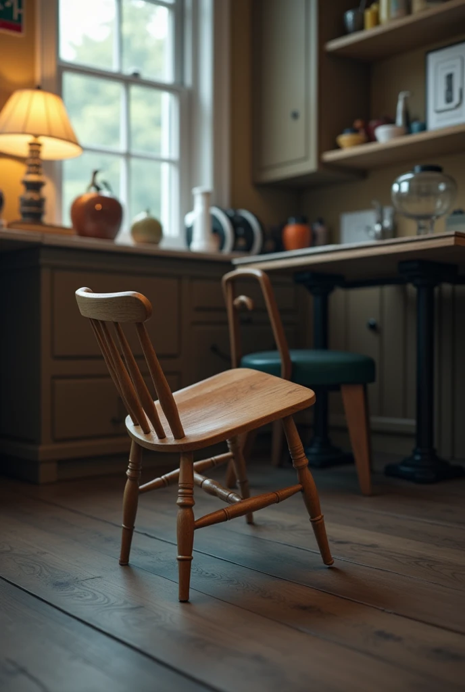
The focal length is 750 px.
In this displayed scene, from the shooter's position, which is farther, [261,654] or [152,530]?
[152,530]

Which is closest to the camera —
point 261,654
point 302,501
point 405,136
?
point 261,654

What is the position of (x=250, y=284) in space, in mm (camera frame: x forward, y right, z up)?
(3326, 80, 275)

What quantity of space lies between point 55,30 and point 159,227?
0.94m

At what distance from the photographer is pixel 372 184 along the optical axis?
3.54 m

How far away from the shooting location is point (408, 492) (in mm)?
2463

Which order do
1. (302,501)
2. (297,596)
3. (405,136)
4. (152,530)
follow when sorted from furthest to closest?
(405,136)
(302,501)
(152,530)
(297,596)

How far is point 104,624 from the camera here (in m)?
1.29

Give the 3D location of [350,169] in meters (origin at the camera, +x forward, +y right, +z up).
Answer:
(3.53, 0.56, 0.83)

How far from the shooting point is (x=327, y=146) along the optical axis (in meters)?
3.45

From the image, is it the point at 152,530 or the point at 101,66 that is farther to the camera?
the point at 101,66

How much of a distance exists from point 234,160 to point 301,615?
8.99 ft

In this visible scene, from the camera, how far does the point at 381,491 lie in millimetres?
2492

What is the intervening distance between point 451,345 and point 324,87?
1.32 metres

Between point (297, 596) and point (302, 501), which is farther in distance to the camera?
point (302, 501)

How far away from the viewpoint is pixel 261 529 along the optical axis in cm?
199

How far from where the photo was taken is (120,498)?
2.40 meters

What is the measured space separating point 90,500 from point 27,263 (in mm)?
907

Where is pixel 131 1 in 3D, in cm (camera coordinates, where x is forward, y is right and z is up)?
(354, -48, 163)

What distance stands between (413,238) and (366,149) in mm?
1058

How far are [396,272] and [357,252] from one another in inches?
22.4

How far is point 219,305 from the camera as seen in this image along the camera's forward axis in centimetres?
320

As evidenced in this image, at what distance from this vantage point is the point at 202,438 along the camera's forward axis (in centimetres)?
140
